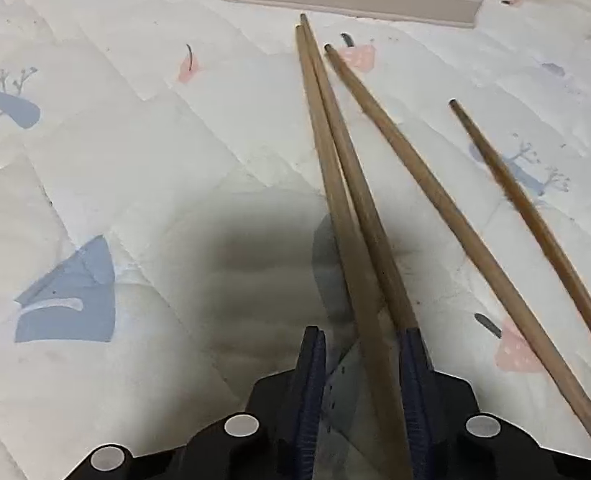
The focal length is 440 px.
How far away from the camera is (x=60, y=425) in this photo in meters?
0.116

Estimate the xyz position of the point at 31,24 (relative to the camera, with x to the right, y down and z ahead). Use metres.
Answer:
(-0.170, -0.129, 0.216)

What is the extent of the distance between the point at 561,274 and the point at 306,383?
14.0 centimetres

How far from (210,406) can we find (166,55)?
0.175 meters

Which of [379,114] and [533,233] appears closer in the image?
[533,233]

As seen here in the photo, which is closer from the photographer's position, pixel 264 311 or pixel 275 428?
pixel 275 428

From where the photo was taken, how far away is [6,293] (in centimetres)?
13.5

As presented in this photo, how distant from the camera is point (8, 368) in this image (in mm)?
121

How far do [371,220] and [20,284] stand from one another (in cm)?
13.6

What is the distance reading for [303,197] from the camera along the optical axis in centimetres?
17.5

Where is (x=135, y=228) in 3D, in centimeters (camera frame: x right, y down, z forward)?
(-6.0, -0.4, 15.8)

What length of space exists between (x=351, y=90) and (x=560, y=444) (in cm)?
18.7

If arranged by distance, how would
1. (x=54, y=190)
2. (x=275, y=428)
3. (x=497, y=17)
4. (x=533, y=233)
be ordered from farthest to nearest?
(x=497, y=17) → (x=533, y=233) → (x=54, y=190) → (x=275, y=428)

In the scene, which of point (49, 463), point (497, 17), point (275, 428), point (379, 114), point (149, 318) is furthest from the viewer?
point (497, 17)

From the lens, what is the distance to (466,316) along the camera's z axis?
156 mm

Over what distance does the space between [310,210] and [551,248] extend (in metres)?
0.111

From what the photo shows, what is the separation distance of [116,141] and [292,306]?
0.343 ft

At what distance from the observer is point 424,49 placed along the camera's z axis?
0.828 ft

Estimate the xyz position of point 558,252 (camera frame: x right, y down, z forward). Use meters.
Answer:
(0.118, 0.006, 0.174)

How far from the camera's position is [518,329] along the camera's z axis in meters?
0.155

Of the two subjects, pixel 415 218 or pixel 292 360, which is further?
pixel 415 218

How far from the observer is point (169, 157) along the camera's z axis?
0.583 feet

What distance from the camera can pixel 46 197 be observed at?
0.159 m
